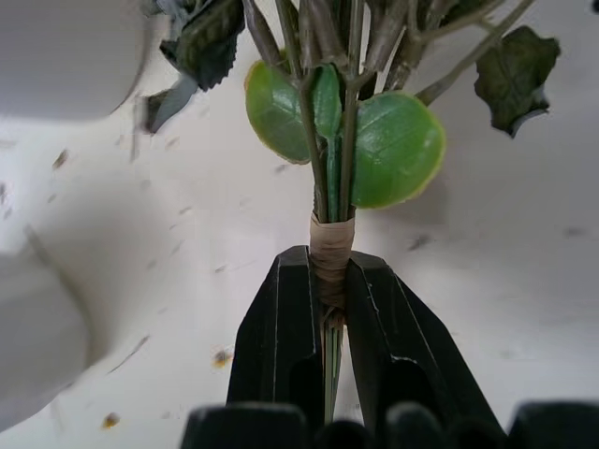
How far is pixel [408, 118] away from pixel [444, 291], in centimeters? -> Roughly 7.8 cm
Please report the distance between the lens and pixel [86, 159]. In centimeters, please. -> Roughly 17.9 cm
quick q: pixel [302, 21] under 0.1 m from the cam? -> Yes
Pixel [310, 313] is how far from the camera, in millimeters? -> Roughly 69 mm
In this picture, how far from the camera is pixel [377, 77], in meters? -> Roughly 0.078 m
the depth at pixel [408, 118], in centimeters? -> Roughly 7.5 cm
